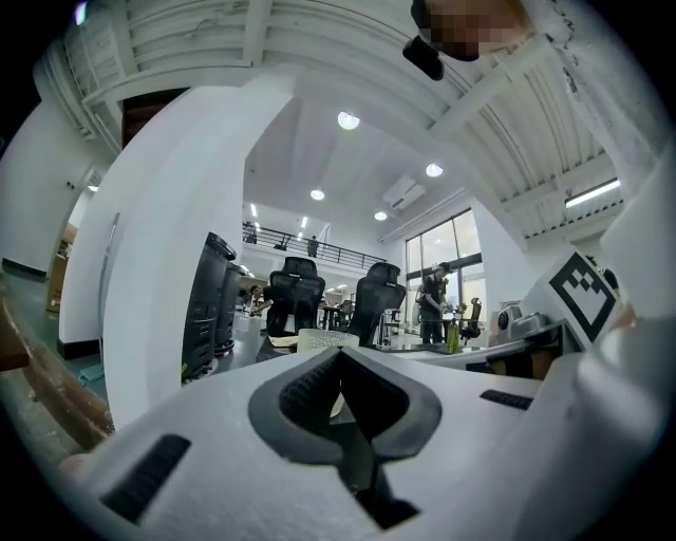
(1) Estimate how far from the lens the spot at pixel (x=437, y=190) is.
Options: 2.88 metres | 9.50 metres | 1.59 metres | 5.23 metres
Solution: 5.23 metres
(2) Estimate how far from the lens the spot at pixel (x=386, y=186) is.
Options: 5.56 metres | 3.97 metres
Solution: 5.56 metres
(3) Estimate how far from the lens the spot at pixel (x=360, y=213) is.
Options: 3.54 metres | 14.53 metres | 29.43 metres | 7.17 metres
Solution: 7.17 metres
